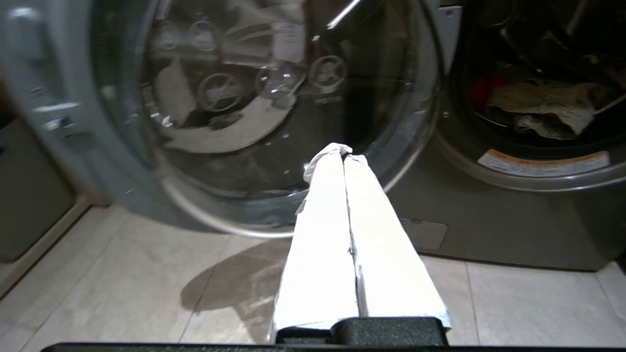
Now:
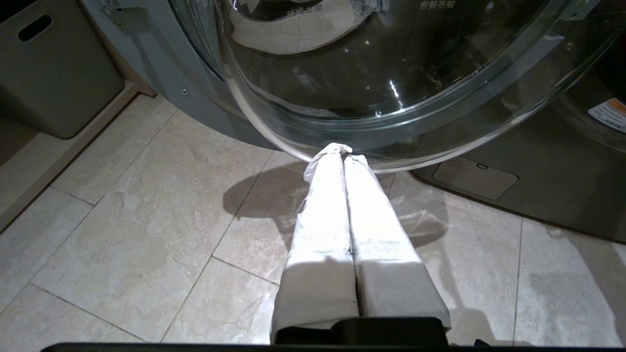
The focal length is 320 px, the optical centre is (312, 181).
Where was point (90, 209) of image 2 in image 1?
[32, 333]
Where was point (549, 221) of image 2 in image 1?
[489, 261]
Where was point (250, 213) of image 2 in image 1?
[210, 306]
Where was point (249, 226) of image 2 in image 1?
[209, 320]
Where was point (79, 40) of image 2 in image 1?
[31, 165]
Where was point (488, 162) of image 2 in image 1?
[419, 216]
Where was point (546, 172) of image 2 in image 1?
[467, 217]
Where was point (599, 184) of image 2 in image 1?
[511, 219]
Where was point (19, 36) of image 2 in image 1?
out of view
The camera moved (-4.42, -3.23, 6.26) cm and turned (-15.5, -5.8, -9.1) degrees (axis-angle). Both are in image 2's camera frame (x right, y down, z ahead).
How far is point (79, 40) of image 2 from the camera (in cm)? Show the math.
In image 1: (31, 165)
Lens distortion: small
With the camera's turn undone = (31, 165) rotated by (15.5, 5.8, 9.1) degrees = (80, 38)
Shift in y = 38 - 40 = -2 px, too small to triangulate
Estimated depth ≈ 75.8 cm
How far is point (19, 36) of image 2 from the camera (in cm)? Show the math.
In image 1: out of view, so can't triangulate
Estimated depth ≈ 65.1 cm
